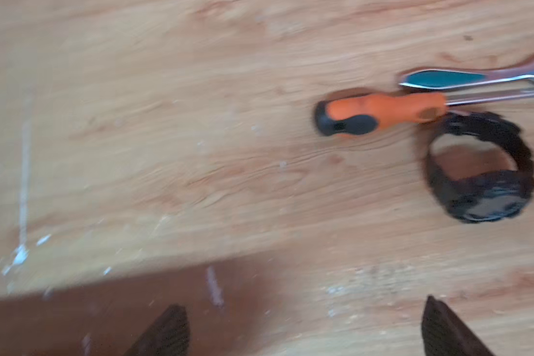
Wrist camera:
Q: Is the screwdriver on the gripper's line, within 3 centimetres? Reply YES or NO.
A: NO
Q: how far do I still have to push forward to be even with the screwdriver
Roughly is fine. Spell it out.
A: eighteen centimetres
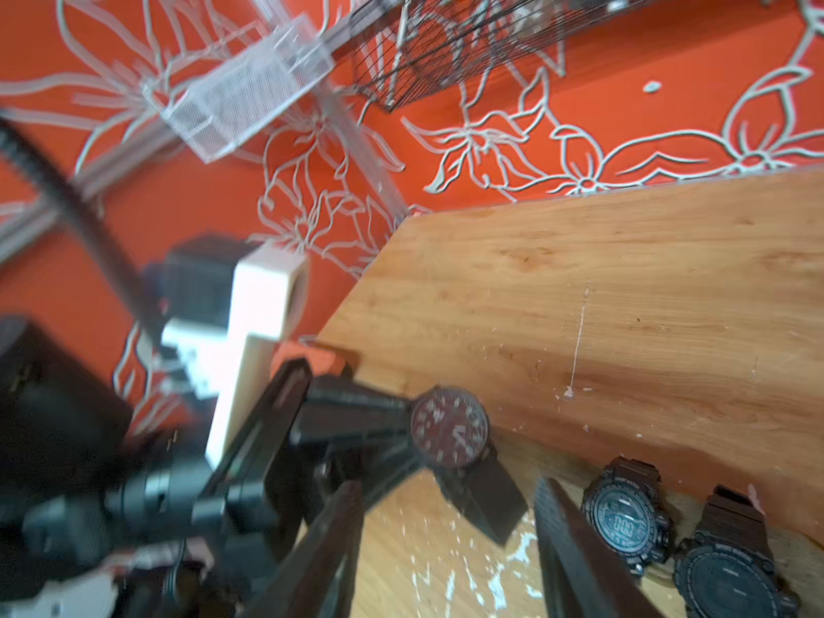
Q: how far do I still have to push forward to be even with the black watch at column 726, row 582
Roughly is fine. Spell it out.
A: four centimetres
